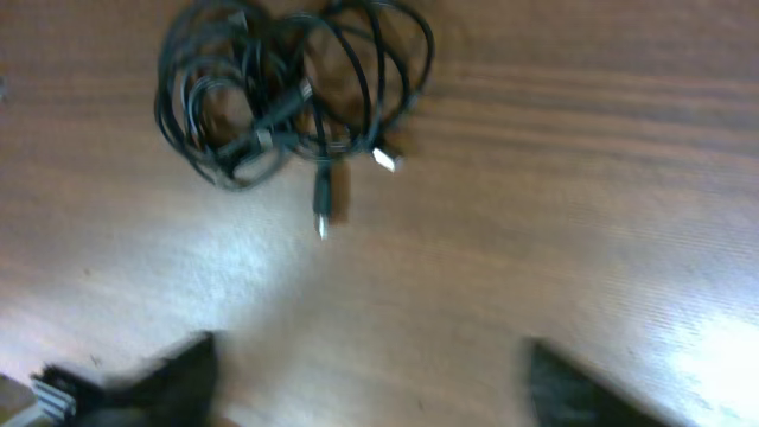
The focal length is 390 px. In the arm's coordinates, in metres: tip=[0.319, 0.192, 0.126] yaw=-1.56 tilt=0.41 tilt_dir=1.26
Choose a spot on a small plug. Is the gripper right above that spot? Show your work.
Small plug: pixel (323, 187)
Spot straight below the gripper: (469, 210)
Offset right in the picture ~ -0.090 m
Offset up in the picture ~ 0.005 m
Picture right, in the arm's axes = (cos(yaw), sin(yaw)) = (cos(-1.56), sin(-1.56)) = (0.011, -1.000)
Picture up, in the arm's axes = (-sin(yaw), cos(yaw)) = (1.000, 0.011)
Move = offset right * picture right + offset up * picture up = -0.090 * (0.011, -1.000) + 0.005 * (1.000, 0.011) = (0.004, 0.090) m
Target = tip + move = (0.319, 0.192) + (0.004, 0.090) = (0.323, 0.282) m
Length of the move = sqrt(0.004**2 + 0.090**2) = 0.090 m
Lined up (within 0.02 m)? 0.090 >= 0.02, so no
